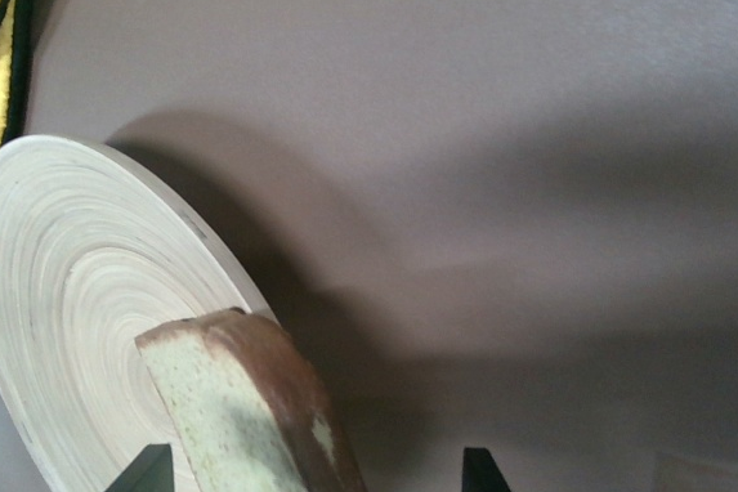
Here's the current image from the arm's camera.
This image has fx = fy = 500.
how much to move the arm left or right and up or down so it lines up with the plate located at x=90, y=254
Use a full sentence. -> The gripper is lined up with the plate located at x=90, y=254 once it moves 0.131 m left and 0.061 m up.
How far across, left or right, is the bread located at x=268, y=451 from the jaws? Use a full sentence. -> The left-right offset of the bread located at x=268, y=451 with respect to the end effector is 0.017 m left.
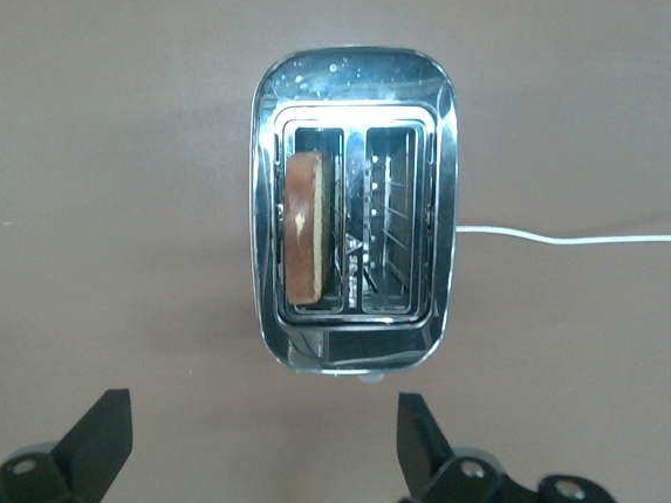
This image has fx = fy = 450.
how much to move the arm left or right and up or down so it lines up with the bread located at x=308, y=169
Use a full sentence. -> The gripper is lined up with the bread located at x=308, y=169 once it moves 0.018 m right and 0.089 m up.
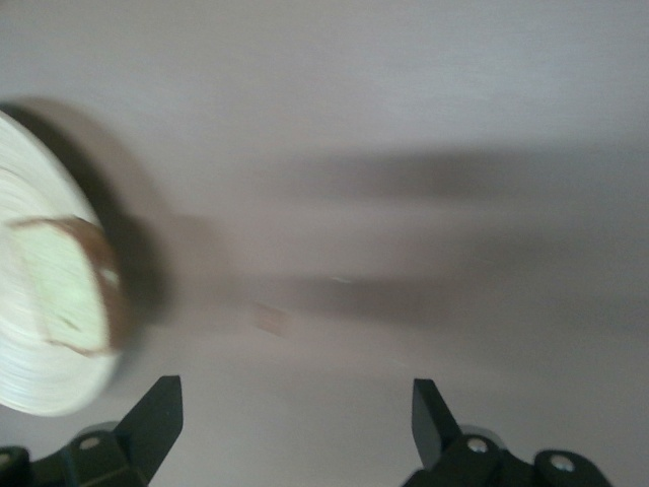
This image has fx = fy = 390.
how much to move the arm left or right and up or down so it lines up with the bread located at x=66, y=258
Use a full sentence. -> The gripper is lined up with the bread located at x=66, y=258 once it moves 0.183 m left and 0.035 m up.
